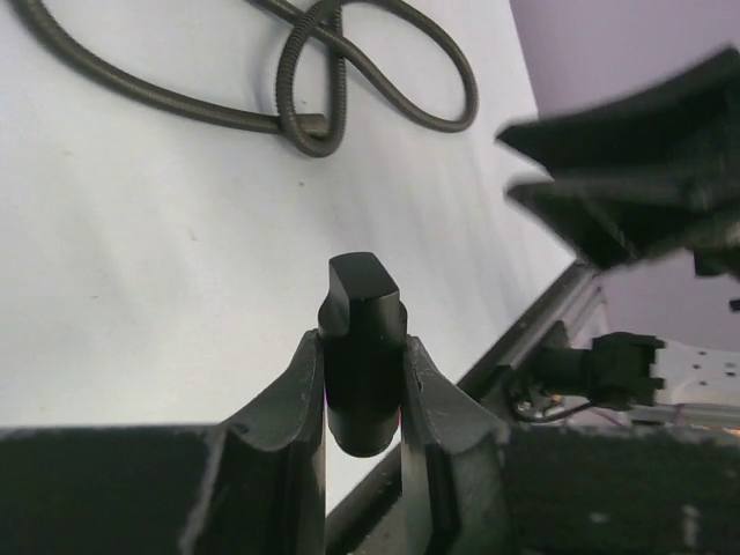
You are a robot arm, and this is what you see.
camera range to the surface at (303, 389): 98 millimetres
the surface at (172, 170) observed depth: 291 millimetres
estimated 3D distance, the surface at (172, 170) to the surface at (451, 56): 402 millimetres
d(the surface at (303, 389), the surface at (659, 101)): 253 millimetres
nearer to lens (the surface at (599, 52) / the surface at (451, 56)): The surface at (451, 56)
